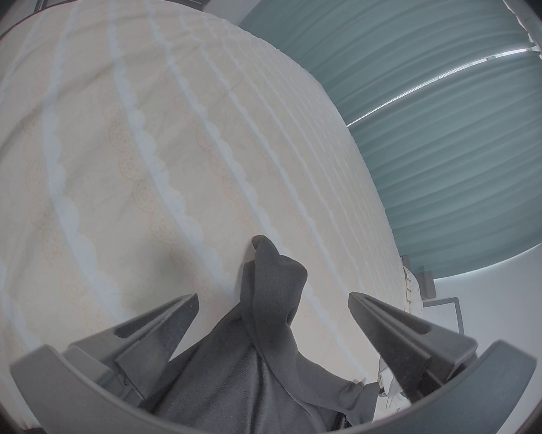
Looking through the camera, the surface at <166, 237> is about 11.1 centimetres away.
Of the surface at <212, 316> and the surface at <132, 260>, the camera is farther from the surface at <212, 316>.
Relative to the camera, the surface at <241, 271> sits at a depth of 14.7 centimetres.
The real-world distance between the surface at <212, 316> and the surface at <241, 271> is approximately 4.7 centimetres.
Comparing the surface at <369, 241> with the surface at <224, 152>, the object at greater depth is the surface at <369, 241>.
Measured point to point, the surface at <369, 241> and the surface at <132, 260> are 54.6 centimetres apart.
